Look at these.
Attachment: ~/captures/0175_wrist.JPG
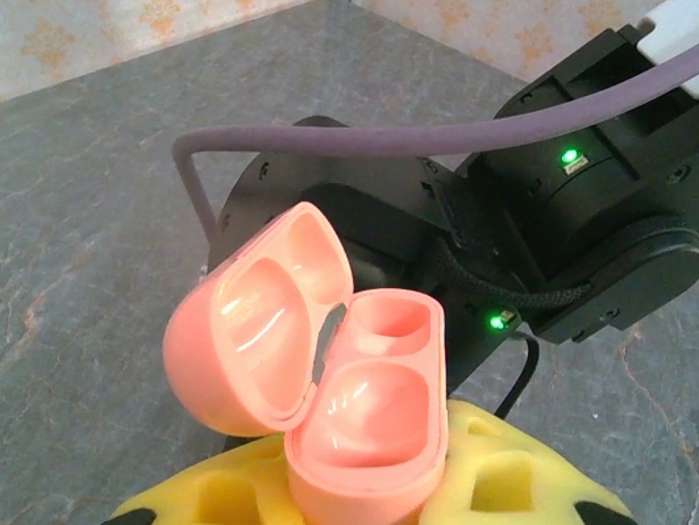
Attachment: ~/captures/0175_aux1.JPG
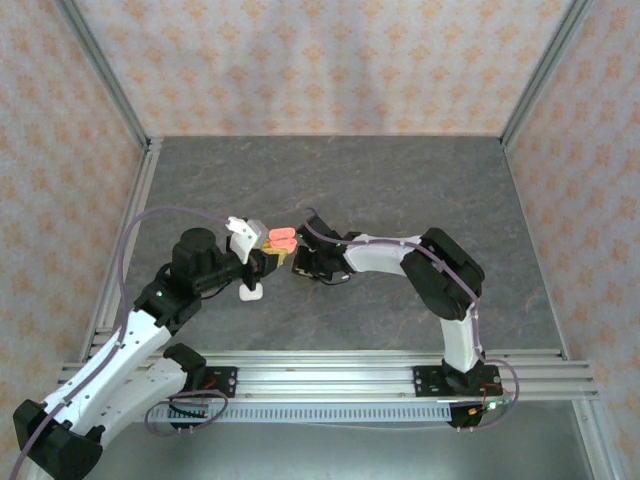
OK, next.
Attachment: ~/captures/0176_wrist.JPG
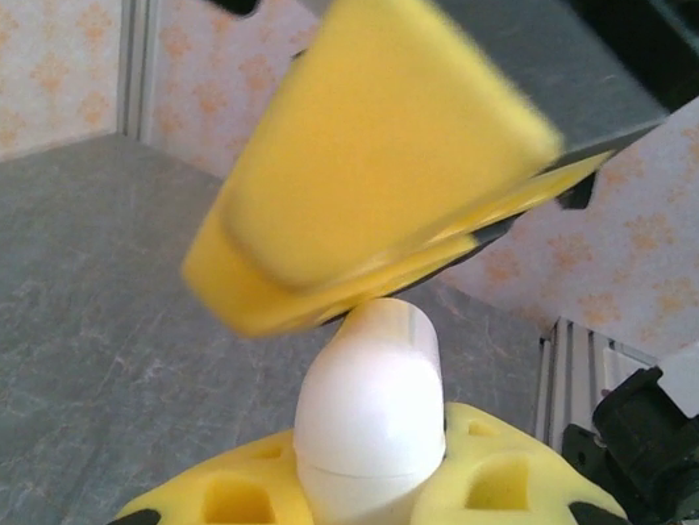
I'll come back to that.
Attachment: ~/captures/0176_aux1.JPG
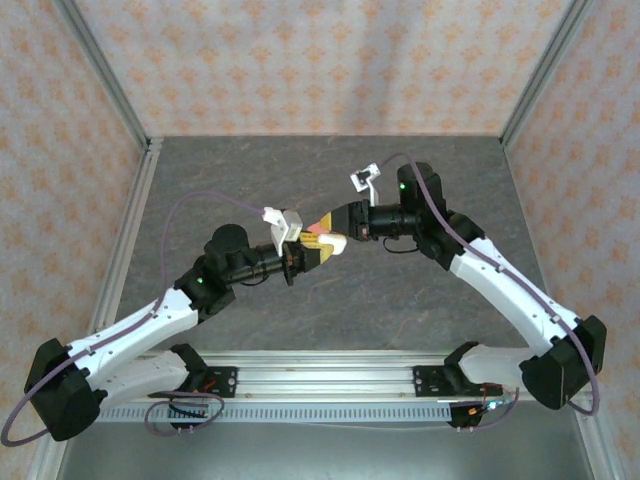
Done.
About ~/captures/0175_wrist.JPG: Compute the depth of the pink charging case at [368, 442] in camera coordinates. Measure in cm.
Roughly 7.1cm.
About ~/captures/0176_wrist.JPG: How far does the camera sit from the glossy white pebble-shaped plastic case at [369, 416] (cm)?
About 6.9cm from the camera.
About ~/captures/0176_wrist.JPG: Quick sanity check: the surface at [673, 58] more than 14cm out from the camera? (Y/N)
N
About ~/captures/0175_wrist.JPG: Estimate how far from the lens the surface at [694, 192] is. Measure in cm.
The depth is 14.6cm.
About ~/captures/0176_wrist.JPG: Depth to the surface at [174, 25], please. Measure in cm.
75.8cm, roughly.
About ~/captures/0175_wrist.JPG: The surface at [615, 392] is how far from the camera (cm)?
I'd estimate 38.5cm.
